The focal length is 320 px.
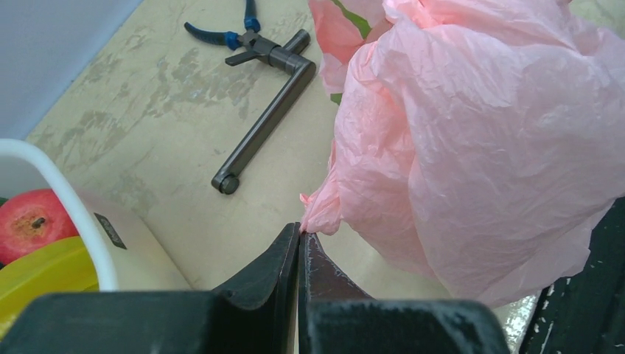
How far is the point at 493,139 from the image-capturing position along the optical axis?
0.349 ft

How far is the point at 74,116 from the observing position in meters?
0.49

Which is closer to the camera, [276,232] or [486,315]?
[486,315]

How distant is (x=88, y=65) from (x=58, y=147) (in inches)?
6.09

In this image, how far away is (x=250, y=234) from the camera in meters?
0.35

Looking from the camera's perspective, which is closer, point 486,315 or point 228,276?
point 486,315

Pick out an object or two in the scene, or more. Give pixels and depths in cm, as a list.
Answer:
- red apple (29, 222): 26.0 cm
- bag (322, 210): 13.3 cm

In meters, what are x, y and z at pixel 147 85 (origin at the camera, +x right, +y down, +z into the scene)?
(-0.257, -0.142, 0.476)

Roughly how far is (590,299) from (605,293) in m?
0.01

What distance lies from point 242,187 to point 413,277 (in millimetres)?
211

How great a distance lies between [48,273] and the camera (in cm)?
22.2

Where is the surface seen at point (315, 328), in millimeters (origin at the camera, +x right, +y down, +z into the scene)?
(0, 15, 31)

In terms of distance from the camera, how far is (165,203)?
390 mm

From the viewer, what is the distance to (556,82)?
10.0 cm

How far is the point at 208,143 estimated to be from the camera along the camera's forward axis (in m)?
0.41

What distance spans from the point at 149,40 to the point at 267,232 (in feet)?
1.30

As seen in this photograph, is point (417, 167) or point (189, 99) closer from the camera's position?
point (417, 167)

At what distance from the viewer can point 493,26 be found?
0.11 metres
